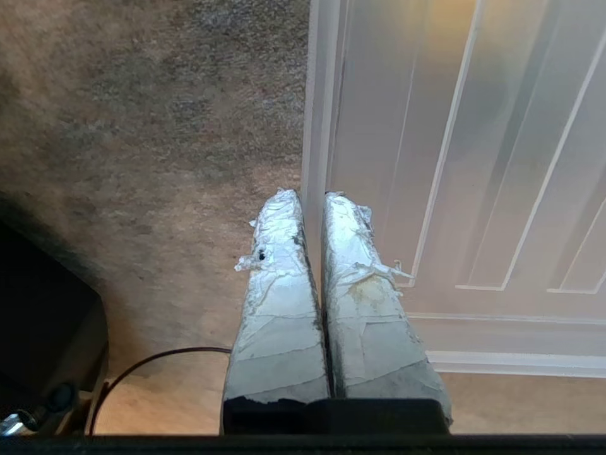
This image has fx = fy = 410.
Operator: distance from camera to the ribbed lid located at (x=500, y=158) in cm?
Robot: 22.4 cm.
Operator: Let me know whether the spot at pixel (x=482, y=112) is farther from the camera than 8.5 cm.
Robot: Yes.
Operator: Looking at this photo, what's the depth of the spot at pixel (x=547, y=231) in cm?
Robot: 24.6 cm.
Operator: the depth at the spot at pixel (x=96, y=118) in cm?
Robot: 28.7 cm.
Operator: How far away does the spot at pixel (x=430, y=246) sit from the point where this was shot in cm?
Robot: 26.3 cm.
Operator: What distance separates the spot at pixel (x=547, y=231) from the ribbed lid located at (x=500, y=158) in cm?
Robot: 5.9 cm.
